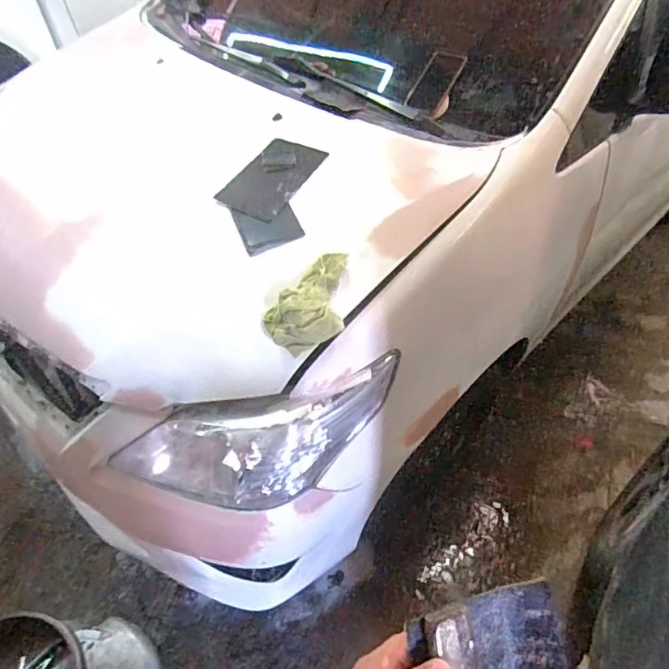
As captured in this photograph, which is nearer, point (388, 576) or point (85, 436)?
point (85, 436)

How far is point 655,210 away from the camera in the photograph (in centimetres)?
203.9

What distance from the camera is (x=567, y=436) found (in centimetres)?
197.9

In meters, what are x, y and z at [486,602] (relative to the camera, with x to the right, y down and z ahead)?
(0.135, 0.238, 0.442)

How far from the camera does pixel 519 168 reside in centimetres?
104.1

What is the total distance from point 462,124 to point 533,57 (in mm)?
221

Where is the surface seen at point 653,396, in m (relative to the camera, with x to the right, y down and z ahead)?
(1.339, 0.260, 2.086)

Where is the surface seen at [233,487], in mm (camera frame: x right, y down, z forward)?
(-184, 279, 907)

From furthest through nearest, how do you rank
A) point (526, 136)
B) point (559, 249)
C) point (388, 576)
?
point (388, 576)
point (559, 249)
point (526, 136)

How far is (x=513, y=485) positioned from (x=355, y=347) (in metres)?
1.155

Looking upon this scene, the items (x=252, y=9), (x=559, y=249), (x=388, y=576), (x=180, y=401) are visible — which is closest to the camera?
(x=180, y=401)

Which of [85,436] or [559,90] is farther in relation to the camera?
[559,90]

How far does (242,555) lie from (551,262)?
0.998 meters

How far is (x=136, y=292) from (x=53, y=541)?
1061 mm

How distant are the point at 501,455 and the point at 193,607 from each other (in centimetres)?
111.5

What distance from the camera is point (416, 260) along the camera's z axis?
36.92 inches

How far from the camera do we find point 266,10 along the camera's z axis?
5.974 ft

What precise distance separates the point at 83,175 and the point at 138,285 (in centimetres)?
38.6

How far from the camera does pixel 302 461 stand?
90.1 centimetres

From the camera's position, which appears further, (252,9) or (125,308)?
(252,9)

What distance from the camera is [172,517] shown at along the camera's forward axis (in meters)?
1.060

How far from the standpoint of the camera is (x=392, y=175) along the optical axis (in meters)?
0.996

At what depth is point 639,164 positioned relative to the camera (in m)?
1.837
